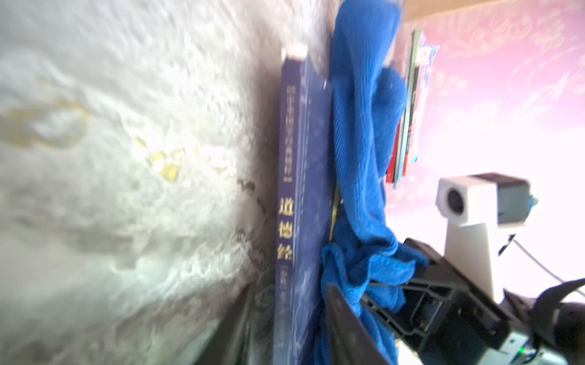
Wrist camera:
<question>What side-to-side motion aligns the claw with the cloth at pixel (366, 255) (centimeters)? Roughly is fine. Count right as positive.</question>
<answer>5</answer>
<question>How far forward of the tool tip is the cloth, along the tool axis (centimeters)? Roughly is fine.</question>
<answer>4</answer>
